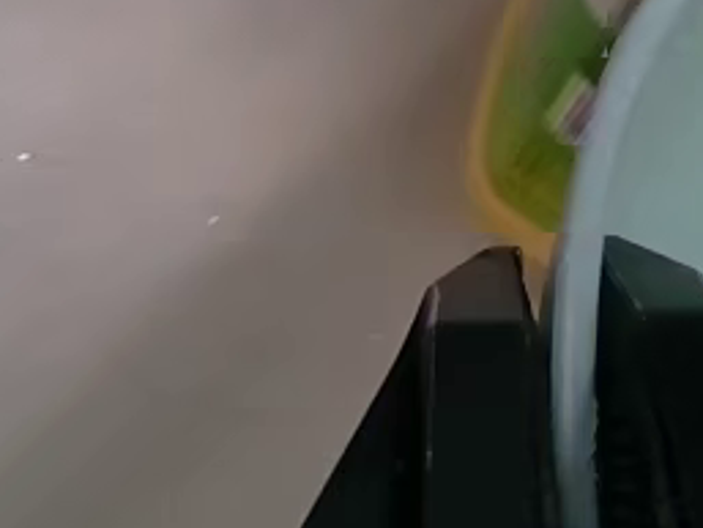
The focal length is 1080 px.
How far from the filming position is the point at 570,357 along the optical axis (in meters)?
0.074

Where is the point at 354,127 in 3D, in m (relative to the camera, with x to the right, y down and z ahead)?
(0.001, -0.033, 0.259)

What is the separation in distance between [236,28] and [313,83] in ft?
0.078

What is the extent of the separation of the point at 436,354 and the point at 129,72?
202 millimetres

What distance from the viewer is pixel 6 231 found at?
0.241 m

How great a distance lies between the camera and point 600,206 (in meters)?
0.079

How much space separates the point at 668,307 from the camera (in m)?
0.073

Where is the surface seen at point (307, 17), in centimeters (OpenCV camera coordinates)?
(-1.1, -6.2, 27.1)

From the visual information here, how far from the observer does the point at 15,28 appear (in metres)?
0.258

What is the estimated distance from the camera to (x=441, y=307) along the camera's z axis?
0.077 metres

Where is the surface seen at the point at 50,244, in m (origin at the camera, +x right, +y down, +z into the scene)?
(-0.063, -0.004, 0.241)

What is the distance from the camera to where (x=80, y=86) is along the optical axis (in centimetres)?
25.7

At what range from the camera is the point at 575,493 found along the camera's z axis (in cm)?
7.0

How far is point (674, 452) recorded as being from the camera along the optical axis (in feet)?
0.210

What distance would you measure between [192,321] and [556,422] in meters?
0.171

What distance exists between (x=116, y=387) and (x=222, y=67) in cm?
8.1
